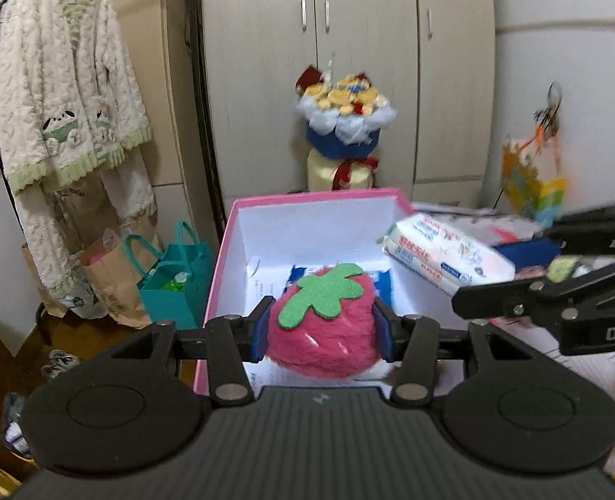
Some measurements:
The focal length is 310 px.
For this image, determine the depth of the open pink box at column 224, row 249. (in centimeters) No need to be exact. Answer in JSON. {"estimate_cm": 28}
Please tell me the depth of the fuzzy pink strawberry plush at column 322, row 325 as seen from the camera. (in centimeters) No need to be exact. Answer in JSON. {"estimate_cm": 13}
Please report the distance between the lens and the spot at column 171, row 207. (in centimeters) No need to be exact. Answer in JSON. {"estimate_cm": 115}
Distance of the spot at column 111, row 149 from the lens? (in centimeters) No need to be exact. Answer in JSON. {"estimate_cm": 78}
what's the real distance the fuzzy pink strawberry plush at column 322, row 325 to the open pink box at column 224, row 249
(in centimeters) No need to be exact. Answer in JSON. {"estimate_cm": 18}
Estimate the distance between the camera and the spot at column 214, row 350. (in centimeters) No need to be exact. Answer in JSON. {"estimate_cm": 9}
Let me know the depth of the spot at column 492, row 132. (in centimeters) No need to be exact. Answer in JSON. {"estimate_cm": 102}
